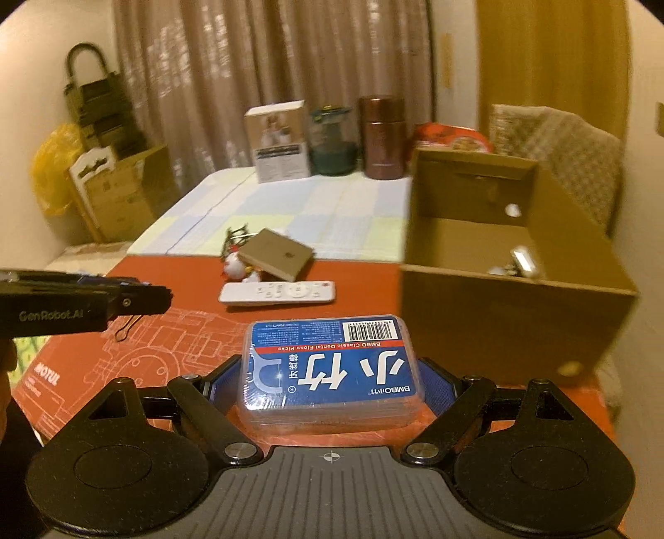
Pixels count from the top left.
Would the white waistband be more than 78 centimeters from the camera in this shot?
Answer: I don't see any white waistband in this image.
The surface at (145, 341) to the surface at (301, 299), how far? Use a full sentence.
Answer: Between the surface at (145, 341) and the surface at (301, 299), the distance is 22.1 centimeters.
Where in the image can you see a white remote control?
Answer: (277, 292)
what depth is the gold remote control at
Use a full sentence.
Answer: The camera can't see the gold remote control from here.
